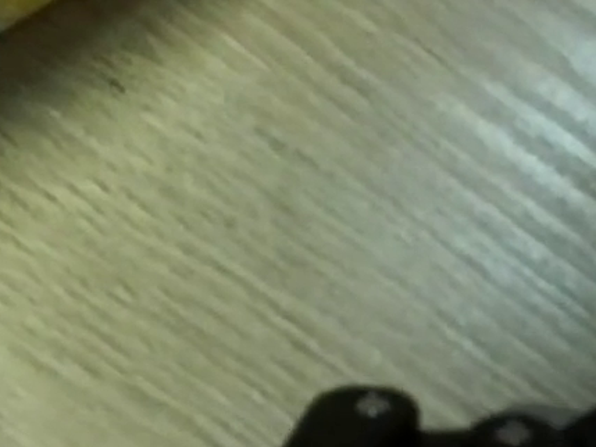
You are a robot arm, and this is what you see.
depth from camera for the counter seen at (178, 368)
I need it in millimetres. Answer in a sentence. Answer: The camera is 174 millimeters from the counter seen at (178, 368).
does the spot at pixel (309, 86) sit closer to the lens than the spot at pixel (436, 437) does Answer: No
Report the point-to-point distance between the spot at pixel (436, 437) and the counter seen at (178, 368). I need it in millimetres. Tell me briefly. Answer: 59 millimeters
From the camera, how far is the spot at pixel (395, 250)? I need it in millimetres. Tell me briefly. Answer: Somewhere near 169 millimeters.
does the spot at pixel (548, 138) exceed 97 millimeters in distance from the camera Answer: Yes
